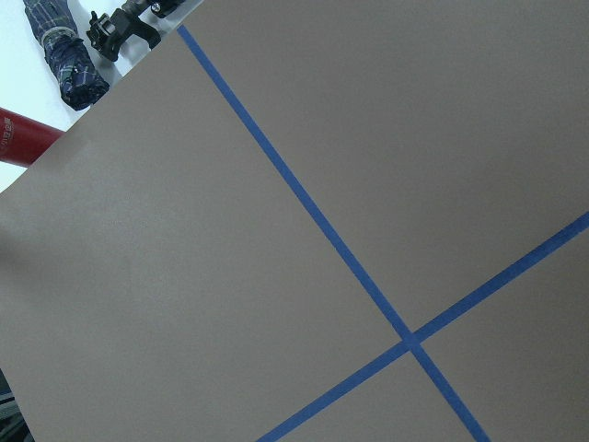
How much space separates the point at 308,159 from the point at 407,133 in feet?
0.307

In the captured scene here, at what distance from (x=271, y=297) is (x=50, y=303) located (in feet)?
0.867

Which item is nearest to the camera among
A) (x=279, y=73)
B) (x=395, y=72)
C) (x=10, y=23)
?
(x=395, y=72)

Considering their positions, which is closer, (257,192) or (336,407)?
(336,407)

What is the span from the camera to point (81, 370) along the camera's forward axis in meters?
0.462

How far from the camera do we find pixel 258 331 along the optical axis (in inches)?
16.10

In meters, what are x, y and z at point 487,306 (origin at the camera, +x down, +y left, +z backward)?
(0.069, -0.159, -0.355)

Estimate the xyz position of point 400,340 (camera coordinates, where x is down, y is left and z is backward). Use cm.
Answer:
(10.1, -9.2, -37.1)

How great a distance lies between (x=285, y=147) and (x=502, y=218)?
204 mm

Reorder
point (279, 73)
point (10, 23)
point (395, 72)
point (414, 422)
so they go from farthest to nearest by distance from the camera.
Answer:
point (10, 23) > point (279, 73) > point (395, 72) > point (414, 422)

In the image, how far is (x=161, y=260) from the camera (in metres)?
0.446

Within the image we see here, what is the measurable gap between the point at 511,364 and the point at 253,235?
0.820ft

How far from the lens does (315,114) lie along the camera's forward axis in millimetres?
413

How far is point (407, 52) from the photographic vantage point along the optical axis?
0.394 m

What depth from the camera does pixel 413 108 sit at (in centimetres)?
38.7

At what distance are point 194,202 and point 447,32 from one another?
11.39 inches

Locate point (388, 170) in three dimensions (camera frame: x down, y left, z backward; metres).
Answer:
(-0.048, -0.085, -0.389)

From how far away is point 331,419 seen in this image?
382 millimetres

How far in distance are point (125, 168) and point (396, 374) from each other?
348 mm

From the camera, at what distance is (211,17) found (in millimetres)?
455

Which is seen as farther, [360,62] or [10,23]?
[10,23]

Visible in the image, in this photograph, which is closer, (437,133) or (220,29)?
(437,133)

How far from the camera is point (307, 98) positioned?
0.417 meters
